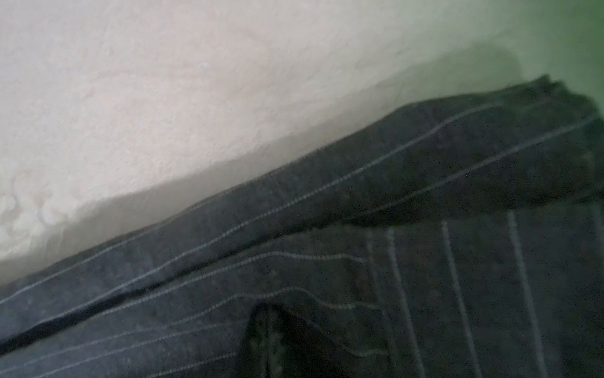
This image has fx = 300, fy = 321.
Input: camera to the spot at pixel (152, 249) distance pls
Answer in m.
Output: Roughly 0.095 m.
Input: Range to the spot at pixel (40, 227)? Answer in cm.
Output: Somewhere near 10.6 cm.
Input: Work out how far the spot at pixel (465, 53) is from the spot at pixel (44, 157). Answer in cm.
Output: Roughly 15.0 cm in a straight line.
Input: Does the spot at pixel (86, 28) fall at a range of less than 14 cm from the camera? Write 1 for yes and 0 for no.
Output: 1
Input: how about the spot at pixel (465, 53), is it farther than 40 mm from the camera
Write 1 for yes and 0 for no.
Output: 1
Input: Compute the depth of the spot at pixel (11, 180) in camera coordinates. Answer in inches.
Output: That's 4.1 in.
